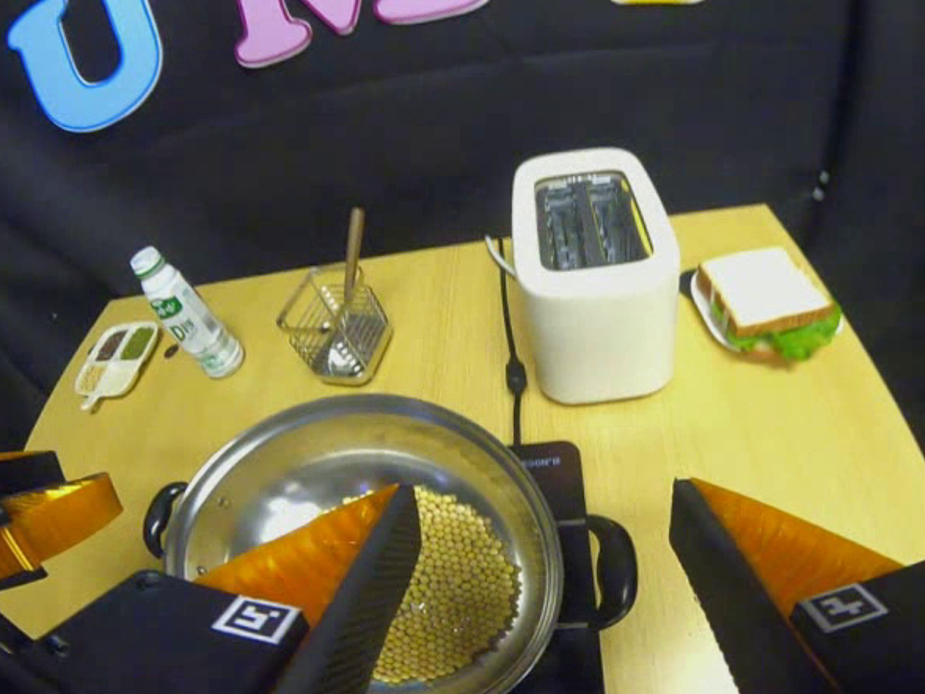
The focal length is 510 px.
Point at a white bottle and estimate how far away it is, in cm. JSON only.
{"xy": [182, 313], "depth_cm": 48.0}
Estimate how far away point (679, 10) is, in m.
0.60
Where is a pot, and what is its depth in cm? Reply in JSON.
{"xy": [357, 441], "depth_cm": 33.4}
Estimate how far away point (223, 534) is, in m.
0.28
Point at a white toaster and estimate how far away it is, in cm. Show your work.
Location: (594, 234)
Edge pixels: (520, 284), (679, 265)
Size in pixels = √((679 - 520)² + (284 - 265)²) = 160 px
Actual size ≈ 11.3 cm
Distance from the camera = focal length × actual size / size in pixels = 510 × 11.3 / 160 = 36.0 cm
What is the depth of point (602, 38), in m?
0.63
